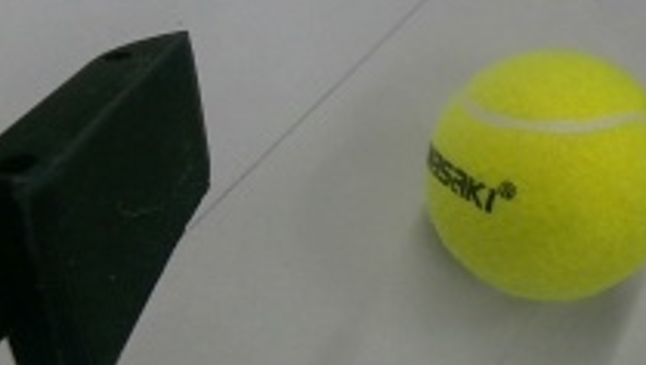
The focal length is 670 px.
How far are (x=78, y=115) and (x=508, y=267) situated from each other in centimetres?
11.1

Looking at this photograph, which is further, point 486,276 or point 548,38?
point 548,38

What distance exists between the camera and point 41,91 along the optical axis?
216 mm

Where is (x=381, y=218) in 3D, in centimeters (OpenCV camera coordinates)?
(1.8, 1.1, 20.5)

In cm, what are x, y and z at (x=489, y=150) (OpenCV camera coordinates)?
(3.9, -0.8, 15.3)

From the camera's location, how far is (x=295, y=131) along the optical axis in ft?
0.708

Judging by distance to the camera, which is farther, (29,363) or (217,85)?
(217,85)

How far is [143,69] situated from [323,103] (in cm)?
13.7

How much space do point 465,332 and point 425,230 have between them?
3.2 centimetres

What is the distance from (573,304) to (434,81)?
8.7 cm

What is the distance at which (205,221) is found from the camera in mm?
201

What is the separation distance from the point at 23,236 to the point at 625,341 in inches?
6.89

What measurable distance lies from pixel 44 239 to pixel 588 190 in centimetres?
11.3

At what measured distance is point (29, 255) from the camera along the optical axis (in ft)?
0.227

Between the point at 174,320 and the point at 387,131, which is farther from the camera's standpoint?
the point at 387,131

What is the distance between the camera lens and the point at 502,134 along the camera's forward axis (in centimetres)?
15.2

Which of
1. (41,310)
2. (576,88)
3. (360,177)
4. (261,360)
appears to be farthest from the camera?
(360,177)

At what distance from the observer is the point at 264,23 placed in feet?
0.767

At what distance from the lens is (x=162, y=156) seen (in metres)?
0.088

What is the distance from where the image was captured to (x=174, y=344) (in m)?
0.186

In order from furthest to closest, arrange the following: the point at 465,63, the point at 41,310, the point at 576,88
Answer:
the point at 465,63
the point at 576,88
the point at 41,310

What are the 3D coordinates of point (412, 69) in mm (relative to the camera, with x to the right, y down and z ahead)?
(31, -39, 230)

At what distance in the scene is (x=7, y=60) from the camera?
0.220 m
